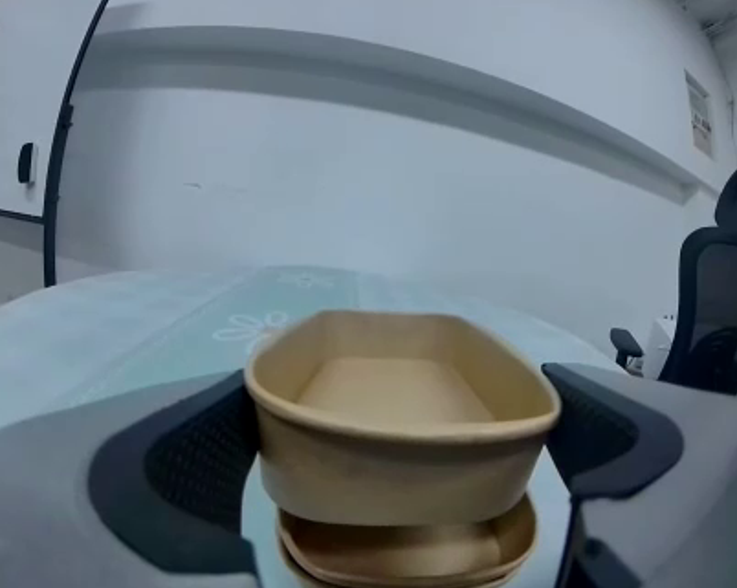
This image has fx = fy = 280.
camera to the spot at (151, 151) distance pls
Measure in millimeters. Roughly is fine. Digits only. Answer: 785
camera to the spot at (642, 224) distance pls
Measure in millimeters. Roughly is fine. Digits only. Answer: 1101
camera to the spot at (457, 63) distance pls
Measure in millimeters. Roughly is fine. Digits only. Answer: 672
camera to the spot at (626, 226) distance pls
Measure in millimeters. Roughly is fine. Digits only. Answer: 1085
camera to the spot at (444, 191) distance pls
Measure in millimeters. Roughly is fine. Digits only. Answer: 937
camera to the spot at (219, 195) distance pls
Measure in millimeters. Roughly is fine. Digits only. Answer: 859
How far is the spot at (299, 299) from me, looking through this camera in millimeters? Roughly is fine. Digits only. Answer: 593
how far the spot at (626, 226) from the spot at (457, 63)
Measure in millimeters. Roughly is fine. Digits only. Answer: 1252
